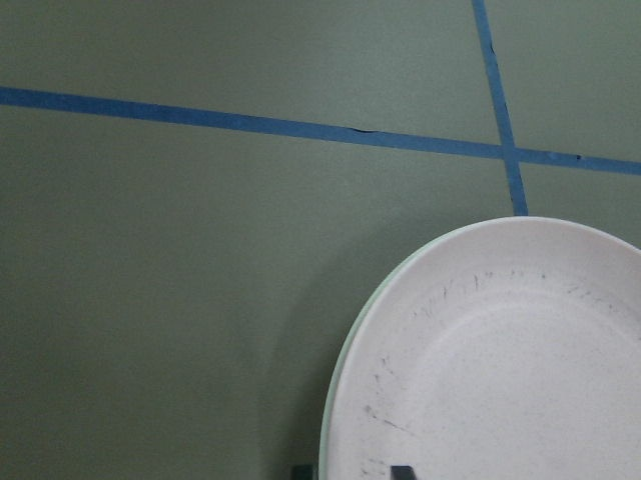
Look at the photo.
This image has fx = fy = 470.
**Question:** Need depth of the spot at (602, 251) from the camera. Give it in cm.
**Answer:** 23.4

**Question:** distance from camera to the spot at (90, 33)? Give it in cm.
**Answer:** 23.9

**Question:** What's the camera's distance to the spot at (419, 24)? Give it in cm.
**Answer:** 29.8

**Question:** What distance separates the spot at (277, 268) from the camera? Give it in cm.
**Answer:** 22.1

**Question:** Which of these is closer to the viewer: the spot at (499, 301) or the spot at (633, 116)?
**Answer:** spot at (499, 301)

**Question:** What's the distance to the spot at (577, 276) from the camera position? Give it in cm.
**Answer:** 23.7

